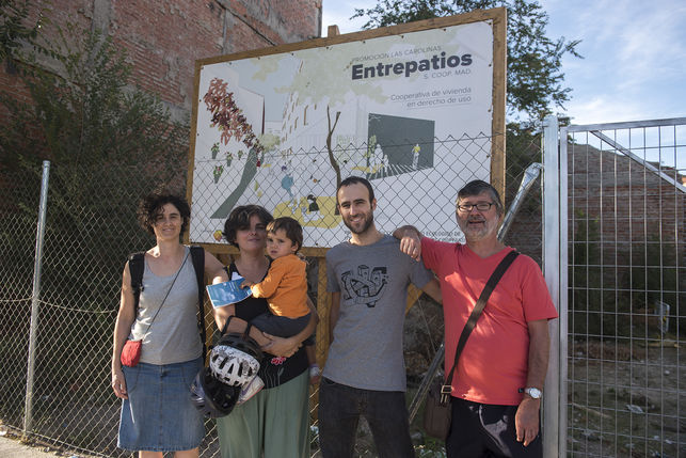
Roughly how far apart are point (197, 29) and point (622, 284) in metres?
10.7

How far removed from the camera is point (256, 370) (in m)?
2.20

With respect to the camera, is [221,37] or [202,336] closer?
[202,336]

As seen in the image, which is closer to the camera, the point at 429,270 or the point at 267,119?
the point at 429,270

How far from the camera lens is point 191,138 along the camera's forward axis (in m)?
4.60

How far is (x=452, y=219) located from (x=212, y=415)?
2054 millimetres

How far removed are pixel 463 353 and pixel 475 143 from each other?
68.5 inches

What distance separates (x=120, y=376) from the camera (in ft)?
8.68

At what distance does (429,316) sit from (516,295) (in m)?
5.59

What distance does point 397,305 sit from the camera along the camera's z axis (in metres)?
2.31

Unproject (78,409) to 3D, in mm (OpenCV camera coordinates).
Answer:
(-2804, 1911, 4902)

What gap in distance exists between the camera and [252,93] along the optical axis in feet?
14.1

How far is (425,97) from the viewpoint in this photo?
3.52 m

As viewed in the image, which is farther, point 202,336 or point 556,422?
point 202,336

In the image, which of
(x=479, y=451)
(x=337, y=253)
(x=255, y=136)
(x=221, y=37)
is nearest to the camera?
(x=479, y=451)

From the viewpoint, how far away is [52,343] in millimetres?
5297

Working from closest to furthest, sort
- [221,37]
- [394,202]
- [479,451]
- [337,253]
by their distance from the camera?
[479,451] → [337,253] → [394,202] → [221,37]

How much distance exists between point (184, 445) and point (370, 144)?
2.45 meters

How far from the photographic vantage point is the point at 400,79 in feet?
11.9

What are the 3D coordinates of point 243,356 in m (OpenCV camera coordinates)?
(-0.47, 0.60, 2.18)

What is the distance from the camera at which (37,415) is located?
4.66 metres

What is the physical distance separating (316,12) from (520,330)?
45.8ft

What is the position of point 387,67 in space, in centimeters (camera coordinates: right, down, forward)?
(36, -128, 367)
